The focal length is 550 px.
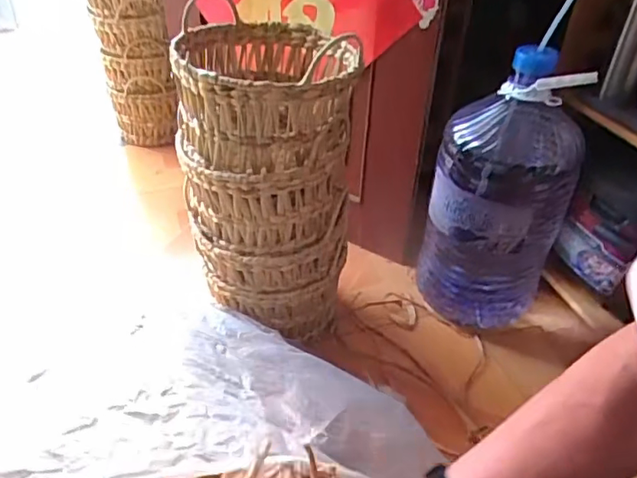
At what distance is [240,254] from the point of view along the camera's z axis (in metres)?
0.837

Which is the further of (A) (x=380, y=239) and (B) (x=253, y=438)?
(A) (x=380, y=239)

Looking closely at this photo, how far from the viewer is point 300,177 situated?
75.8 centimetres

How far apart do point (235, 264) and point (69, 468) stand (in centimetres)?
40.5

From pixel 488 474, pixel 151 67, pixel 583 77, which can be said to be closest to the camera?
pixel 488 474

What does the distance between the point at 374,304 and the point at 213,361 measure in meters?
0.454

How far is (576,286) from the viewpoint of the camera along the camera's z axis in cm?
106.3

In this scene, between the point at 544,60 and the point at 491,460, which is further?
the point at 544,60

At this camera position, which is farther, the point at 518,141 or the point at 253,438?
the point at 518,141

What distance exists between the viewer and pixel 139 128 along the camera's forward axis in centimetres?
152.5

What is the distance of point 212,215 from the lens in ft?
2.703

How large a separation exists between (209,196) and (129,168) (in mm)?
726

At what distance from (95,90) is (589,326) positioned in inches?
52.69

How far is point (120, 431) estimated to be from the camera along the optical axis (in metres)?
0.537

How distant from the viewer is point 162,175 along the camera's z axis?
144.4cm

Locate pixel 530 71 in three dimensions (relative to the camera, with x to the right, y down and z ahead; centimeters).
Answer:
(32.0, -25.4, 86.2)

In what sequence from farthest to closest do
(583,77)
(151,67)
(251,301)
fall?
(151,67) → (251,301) → (583,77)

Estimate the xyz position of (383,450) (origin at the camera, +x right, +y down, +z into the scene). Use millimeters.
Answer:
(76, 249, 665)

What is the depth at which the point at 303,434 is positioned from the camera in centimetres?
63.3

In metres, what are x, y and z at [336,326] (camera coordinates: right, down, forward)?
(0.032, 0.164, 1.048)

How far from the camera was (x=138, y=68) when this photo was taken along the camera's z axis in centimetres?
145.1

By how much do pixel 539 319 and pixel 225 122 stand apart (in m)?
0.718

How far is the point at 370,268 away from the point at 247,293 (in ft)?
1.216
